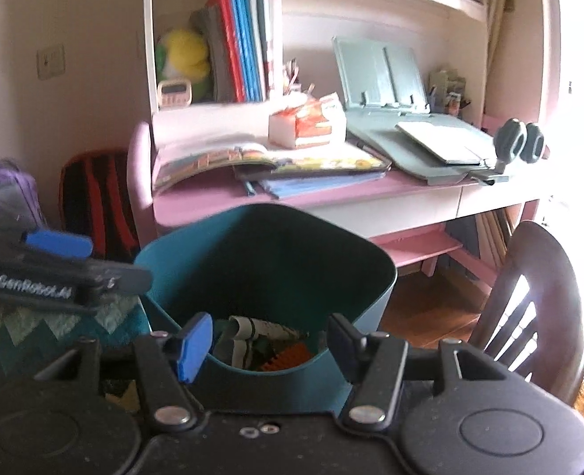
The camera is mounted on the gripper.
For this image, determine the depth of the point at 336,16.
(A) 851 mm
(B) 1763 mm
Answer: (A) 851 mm
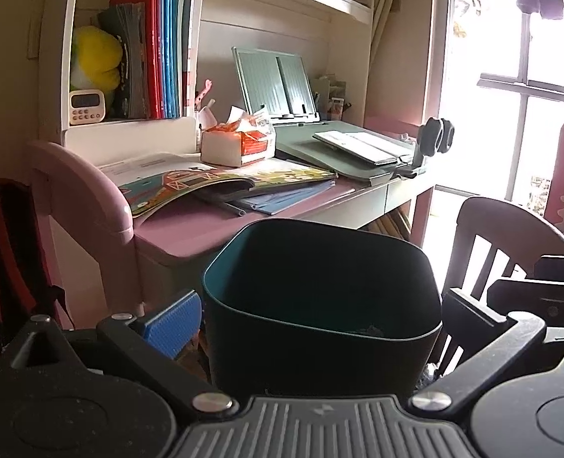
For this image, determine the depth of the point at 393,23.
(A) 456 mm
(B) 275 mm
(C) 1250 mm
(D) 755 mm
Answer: (C) 1250 mm
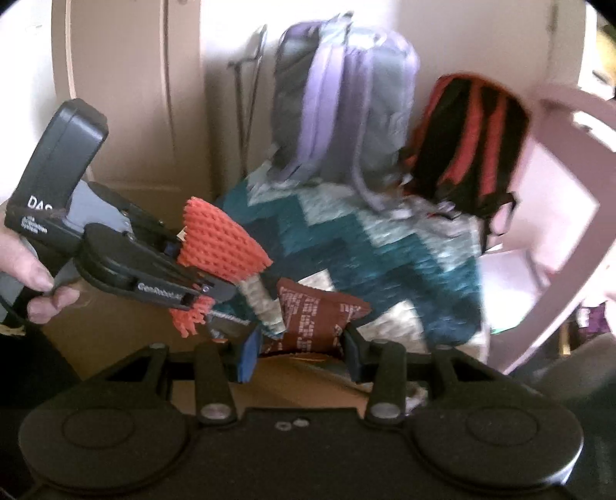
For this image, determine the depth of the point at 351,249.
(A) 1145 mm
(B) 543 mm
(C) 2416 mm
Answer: (B) 543 mm
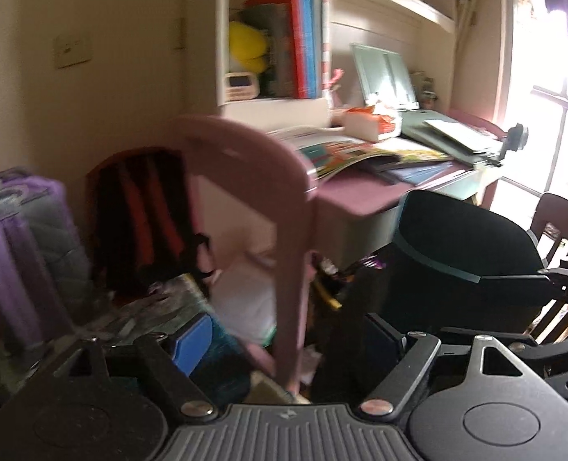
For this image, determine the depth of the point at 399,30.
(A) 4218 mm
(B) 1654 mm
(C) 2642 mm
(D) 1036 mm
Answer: (D) 1036 mm
